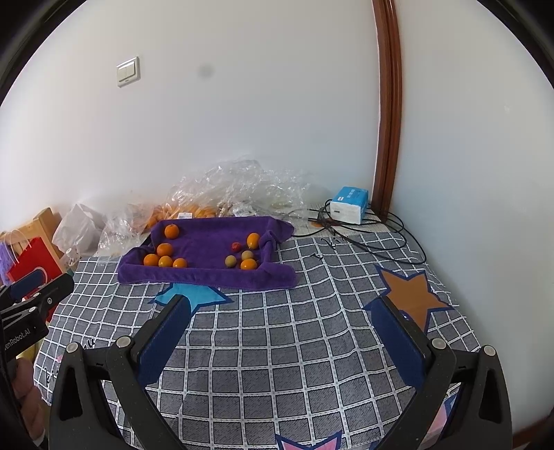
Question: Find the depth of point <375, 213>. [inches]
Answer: 26.5 inches

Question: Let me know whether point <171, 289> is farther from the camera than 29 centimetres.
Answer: yes

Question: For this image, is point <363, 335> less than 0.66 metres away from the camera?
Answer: yes

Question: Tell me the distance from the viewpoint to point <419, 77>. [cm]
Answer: 36.2 centimetres

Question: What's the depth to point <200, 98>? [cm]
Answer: 49.5 centimetres

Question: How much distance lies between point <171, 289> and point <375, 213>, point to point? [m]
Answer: 0.643 metres

